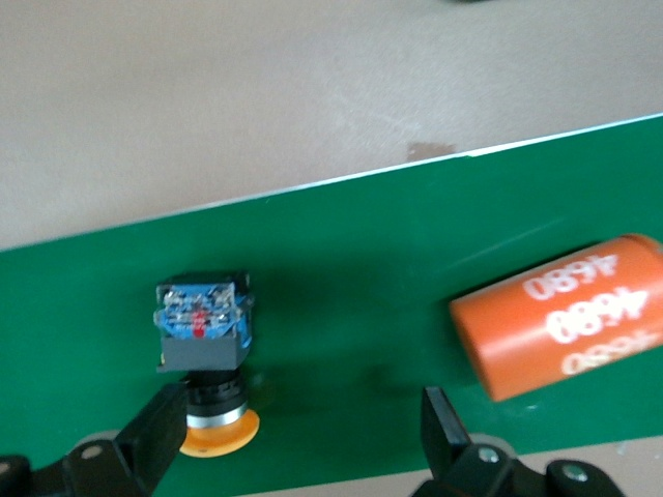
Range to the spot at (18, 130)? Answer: about 257 mm
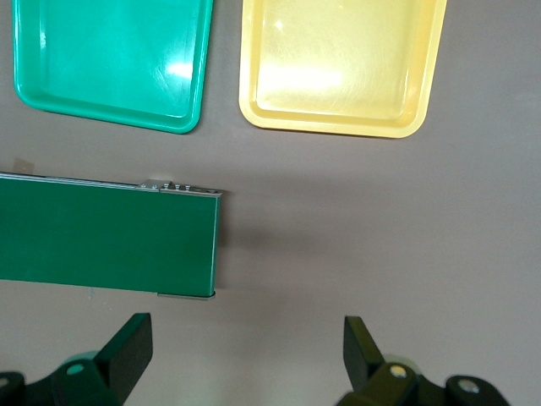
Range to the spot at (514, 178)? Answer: about 514 mm
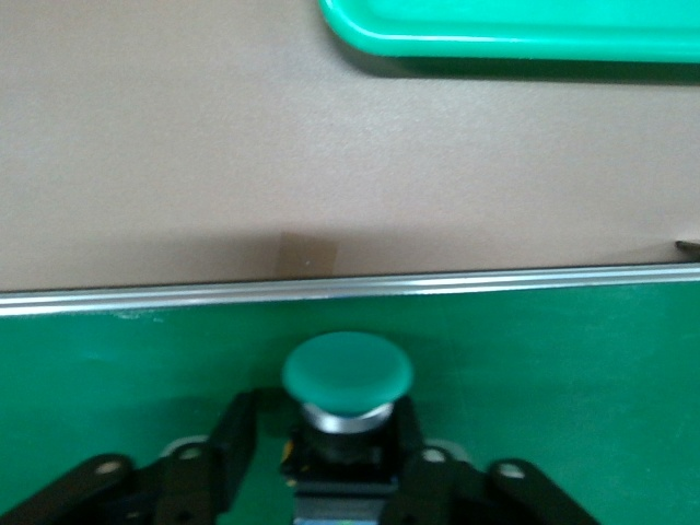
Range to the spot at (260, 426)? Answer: about 158 mm
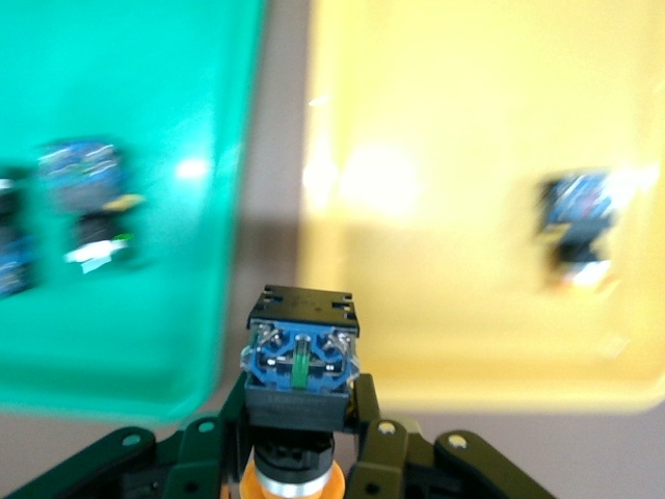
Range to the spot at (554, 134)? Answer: about 272 mm
